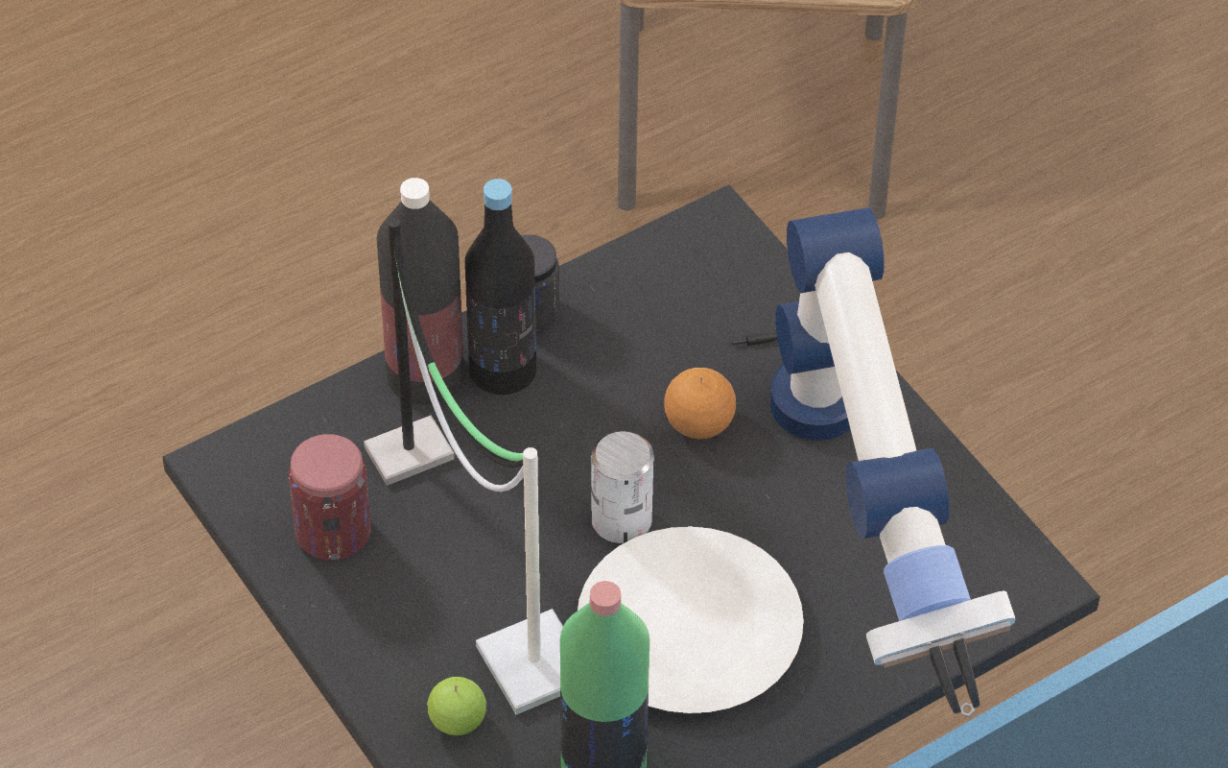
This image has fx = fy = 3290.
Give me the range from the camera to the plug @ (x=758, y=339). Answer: About 3.74 m from the camera.
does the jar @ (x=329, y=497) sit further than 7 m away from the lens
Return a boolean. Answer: false
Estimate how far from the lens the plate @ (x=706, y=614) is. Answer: Close to 3.51 m.
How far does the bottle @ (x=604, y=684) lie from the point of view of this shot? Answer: Somewhere near 3.19 m.
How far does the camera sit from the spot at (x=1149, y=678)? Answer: I'd estimate 3.02 m.
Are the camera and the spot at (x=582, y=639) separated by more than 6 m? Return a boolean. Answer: false
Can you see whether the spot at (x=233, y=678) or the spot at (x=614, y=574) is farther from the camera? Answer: Farther: the spot at (x=233, y=678)
